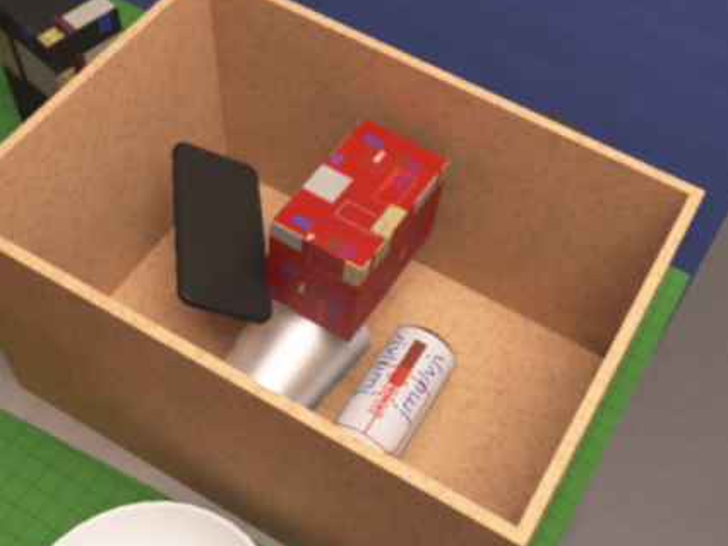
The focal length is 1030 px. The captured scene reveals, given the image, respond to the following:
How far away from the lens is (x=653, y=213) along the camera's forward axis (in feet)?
2.159

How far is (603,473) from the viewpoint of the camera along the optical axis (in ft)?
5.811

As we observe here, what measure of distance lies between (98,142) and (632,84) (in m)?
0.616

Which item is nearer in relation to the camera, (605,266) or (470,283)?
(605,266)

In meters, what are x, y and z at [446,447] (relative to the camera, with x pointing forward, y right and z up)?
(0.765, 0.061, -0.129)

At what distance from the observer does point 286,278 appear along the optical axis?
694 millimetres

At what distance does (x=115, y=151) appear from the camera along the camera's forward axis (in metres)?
0.733

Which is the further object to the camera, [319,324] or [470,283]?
[470,283]

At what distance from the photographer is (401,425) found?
725mm

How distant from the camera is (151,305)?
824 mm

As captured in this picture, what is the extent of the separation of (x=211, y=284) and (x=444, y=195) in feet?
0.623

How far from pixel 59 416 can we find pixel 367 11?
26.11 inches

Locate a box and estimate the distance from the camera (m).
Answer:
(353, 228), 0.664 m

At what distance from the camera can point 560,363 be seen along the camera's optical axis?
80.7cm

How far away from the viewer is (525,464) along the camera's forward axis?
76.0cm

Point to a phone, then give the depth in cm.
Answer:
[220, 235], 72.0 cm

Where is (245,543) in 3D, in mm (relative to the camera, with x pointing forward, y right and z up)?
(675, -75, -173)

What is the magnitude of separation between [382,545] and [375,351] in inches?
8.58
